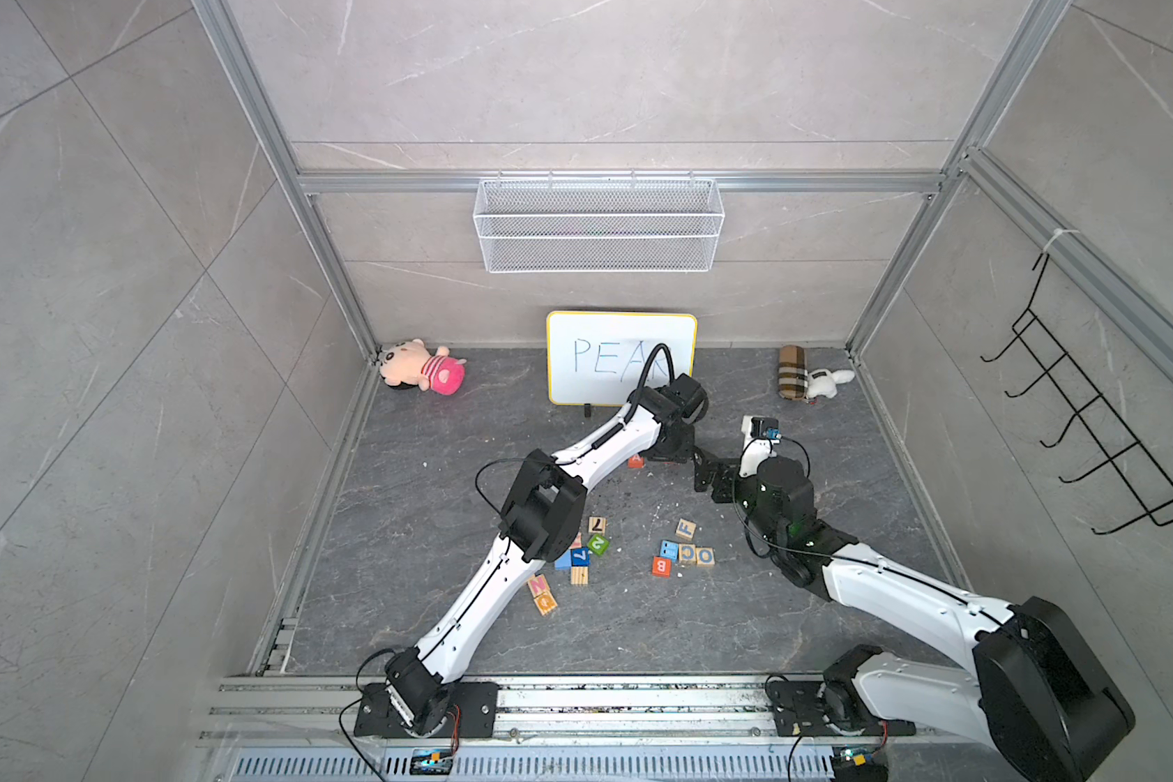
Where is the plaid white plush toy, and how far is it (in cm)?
(796, 382), 111.9 cm
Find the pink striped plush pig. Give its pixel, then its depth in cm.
(409, 362), 110.9 cm
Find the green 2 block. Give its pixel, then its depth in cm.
(598, 544), 90.6 cm
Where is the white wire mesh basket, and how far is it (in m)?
(515, 234), 0.955 m
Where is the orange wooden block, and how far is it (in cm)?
(545, 603), 84.2 cm
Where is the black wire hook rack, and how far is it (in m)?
(1163, 502), 0.593 m
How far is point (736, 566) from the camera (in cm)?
89.3
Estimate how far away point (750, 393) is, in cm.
114.3
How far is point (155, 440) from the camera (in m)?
0.660
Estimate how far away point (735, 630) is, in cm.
82.7
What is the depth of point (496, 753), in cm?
72.3
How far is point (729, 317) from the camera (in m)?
1.210
